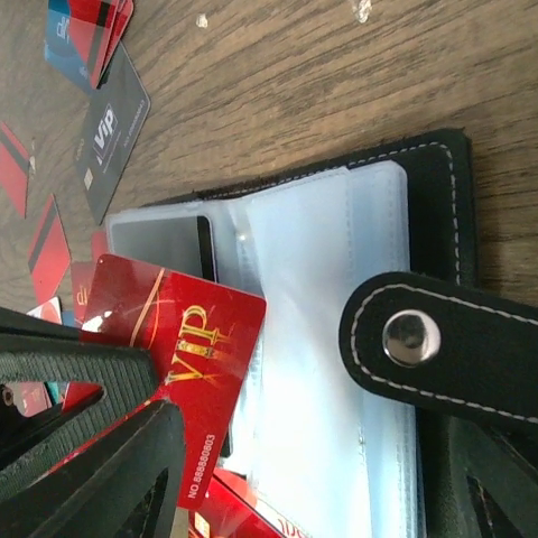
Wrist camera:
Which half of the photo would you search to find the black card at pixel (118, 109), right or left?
Left

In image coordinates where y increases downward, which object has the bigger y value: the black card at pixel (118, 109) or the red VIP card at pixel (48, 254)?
The red VIP card

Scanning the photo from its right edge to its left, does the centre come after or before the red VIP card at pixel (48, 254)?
Before

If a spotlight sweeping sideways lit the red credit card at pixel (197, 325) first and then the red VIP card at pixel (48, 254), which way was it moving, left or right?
Left

